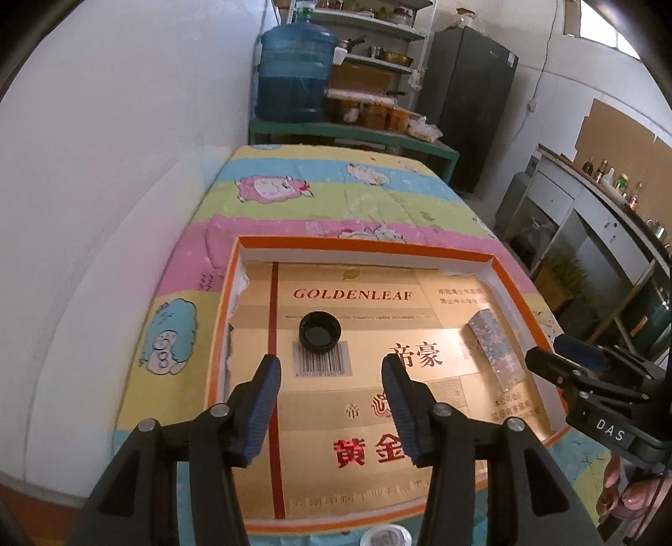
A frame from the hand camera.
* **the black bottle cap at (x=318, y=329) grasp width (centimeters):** 3.0
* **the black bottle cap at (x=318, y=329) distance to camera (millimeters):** 191
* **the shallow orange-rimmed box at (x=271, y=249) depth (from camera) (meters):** 0.237
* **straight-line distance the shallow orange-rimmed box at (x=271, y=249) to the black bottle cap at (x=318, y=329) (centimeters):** 9.5
